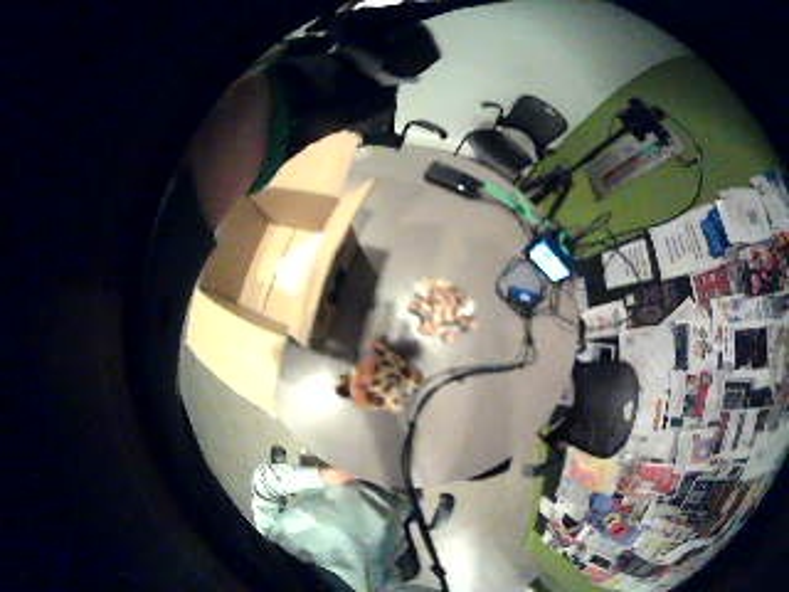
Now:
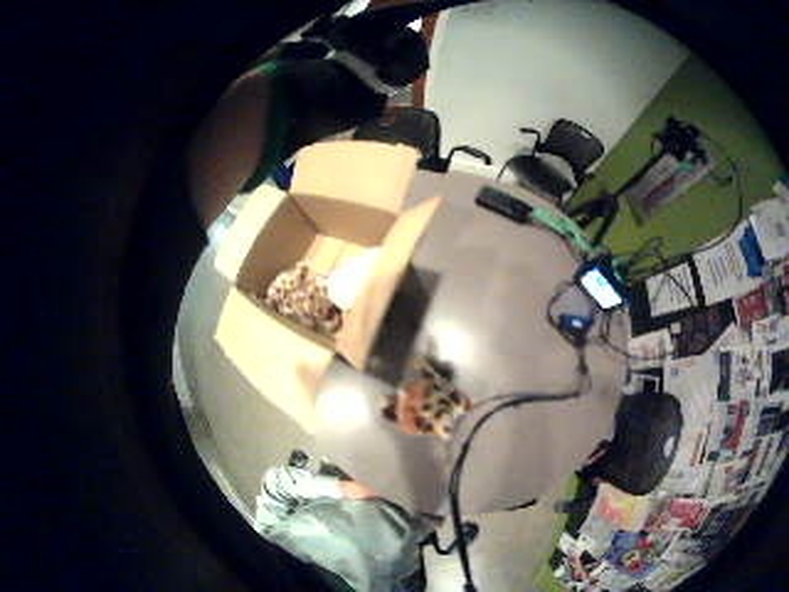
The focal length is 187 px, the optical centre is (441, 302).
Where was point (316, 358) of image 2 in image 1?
[271, 345]
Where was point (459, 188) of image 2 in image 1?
[408, 165]
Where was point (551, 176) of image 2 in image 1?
[511, 151]
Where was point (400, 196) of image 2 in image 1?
[341, 179]
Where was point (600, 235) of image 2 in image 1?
[553, 210]
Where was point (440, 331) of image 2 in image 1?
[390, 309]
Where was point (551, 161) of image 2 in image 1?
[512, 136]
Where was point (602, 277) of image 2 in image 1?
[549, 251]
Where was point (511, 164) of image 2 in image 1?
[471, 137]
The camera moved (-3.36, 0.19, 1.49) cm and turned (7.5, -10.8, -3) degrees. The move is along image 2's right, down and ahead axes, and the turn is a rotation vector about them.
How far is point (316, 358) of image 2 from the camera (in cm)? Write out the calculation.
Match in image 1: (271, 345)
Lens distortion: too large to triangulate
Depth by eye ≈ 19.1 cm
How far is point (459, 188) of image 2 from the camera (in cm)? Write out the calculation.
Match in image 1: (408, 165)
Lens distortion: too large to triangulate
Depth by eye ≈ 49.7 cm
